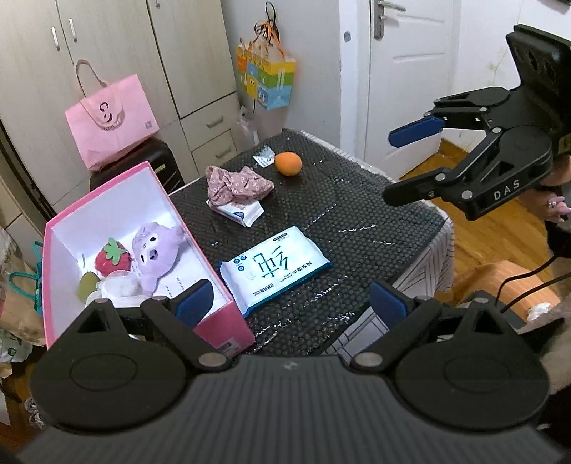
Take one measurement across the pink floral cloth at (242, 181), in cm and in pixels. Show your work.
True span ≈ 8.9 cm
Edges: (208, 186), (266, 179)
Span in pixels = √((266 − 208)² + (186 − 179)²) = 58 px
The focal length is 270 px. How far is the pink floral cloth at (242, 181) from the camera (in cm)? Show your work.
Distance = focal length × true span / span in pixels = 270 × 8.9 / 58 = 41.4 cm
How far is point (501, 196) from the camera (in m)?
0.117
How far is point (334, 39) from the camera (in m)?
0.676
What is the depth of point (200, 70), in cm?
102.3
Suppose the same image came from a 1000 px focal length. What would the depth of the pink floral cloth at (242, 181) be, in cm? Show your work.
Distance = focal length × true span / span in pixels = 1000 × 8.9 / 58 = 153.4 cm
